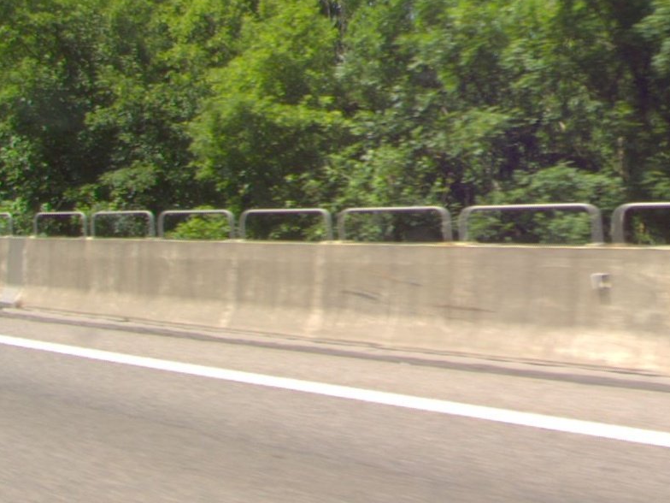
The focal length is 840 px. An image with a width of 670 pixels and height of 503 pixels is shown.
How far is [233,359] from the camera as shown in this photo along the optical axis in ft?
31.0

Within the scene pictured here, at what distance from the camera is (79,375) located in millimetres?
8917

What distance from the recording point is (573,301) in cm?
816

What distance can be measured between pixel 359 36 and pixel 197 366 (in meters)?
17.8

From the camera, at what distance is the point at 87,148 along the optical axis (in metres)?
26.8

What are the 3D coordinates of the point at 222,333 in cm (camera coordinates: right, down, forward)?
(-139, 101, 1149)

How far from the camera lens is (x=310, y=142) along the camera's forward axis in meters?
21.2

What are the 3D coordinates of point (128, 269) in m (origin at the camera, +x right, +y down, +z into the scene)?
(-3.02, 0.25, 13.65)

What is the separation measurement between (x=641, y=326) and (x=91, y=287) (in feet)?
31.2

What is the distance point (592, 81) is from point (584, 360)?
9.01 metres

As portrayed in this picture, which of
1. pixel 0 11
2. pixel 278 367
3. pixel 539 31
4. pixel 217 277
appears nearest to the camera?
pixel 278 367

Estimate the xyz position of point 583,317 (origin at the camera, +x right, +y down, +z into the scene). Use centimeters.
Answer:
(246, 65, 807)

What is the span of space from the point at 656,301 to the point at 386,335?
328 centimetres

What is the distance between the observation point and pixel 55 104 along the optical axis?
26653mm

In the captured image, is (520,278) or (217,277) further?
(217,277)

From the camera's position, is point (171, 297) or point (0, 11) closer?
point (171, 297)

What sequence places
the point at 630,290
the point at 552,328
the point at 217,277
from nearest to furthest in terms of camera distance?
the point at 630,290 < the point at 552,328 < the point at 217,277

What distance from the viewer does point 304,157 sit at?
63.8 ft

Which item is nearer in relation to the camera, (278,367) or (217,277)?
(278,367)

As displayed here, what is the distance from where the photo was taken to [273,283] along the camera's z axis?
37.0 ft

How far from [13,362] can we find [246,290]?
2.91 m

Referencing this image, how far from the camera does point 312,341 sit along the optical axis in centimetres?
1038

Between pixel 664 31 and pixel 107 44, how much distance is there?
19770 millimetres
